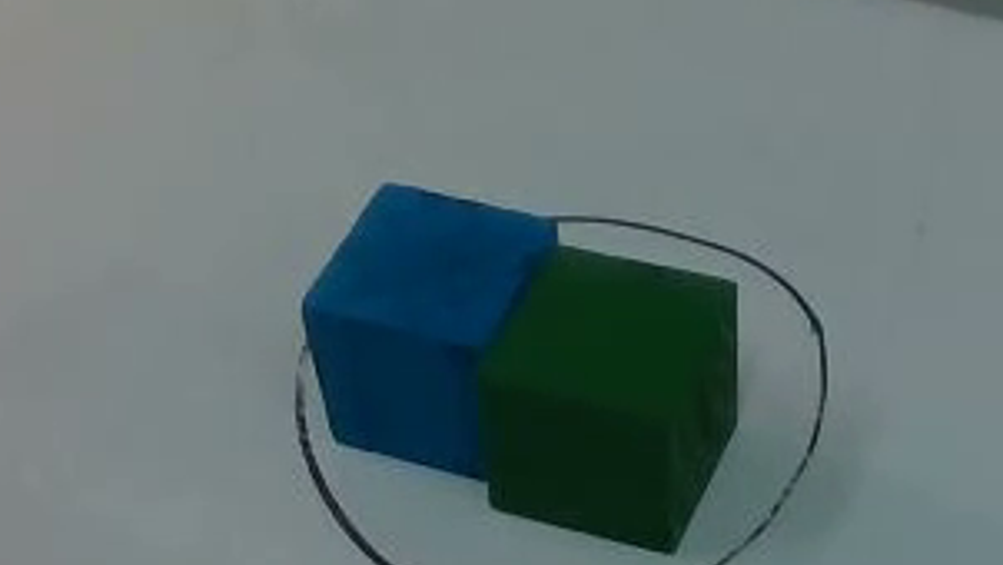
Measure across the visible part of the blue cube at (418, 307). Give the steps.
True span ≈ 6.6 cm
Endpoints: (371, 450), (454, 201)
Apparent span = √((454 − 371)² + (450 − 201)²) = 262 px
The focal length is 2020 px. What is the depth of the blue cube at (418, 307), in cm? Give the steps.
Depth = focal length × true span / apparent span = 2020 × 6.6 / 262 = 50.9 cm
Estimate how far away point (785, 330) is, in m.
0.545
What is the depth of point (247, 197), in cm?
59.5
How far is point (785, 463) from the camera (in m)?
0.513
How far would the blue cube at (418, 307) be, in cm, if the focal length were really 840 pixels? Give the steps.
Depth = focal length × true span / apparent span = 840 × 6.6 / 262 = 21.2 cm
